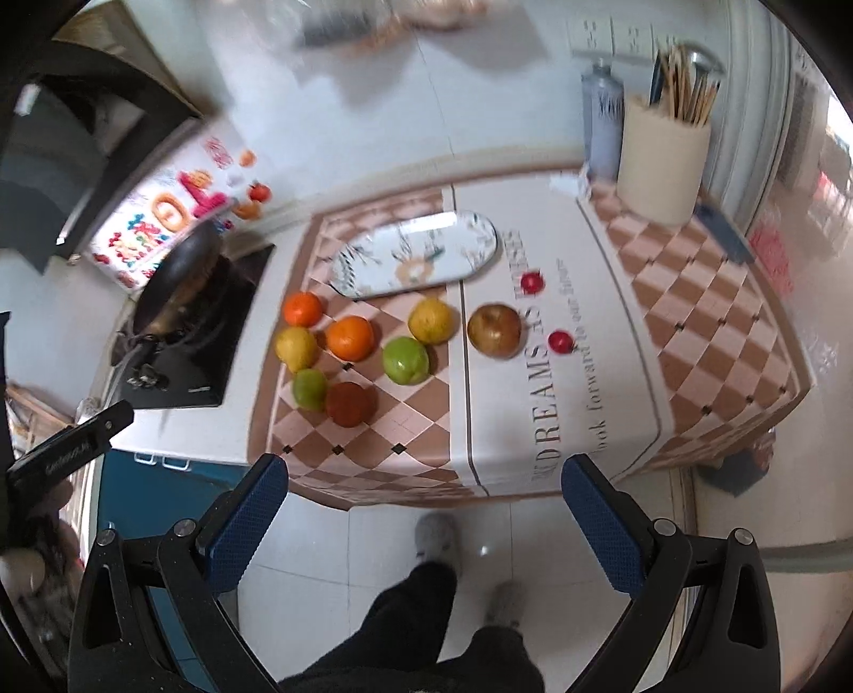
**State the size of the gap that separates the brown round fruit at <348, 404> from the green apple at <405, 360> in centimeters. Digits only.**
3

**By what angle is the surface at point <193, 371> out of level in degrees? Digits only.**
1

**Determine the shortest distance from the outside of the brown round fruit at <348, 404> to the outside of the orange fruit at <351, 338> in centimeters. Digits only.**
5

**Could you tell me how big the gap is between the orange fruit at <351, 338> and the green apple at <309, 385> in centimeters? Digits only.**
3

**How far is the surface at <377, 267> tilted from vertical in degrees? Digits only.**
89

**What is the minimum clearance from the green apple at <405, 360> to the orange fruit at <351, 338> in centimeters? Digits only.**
4

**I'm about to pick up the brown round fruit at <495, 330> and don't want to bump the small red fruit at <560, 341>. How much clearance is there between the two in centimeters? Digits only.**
4

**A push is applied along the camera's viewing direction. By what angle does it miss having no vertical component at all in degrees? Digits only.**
56

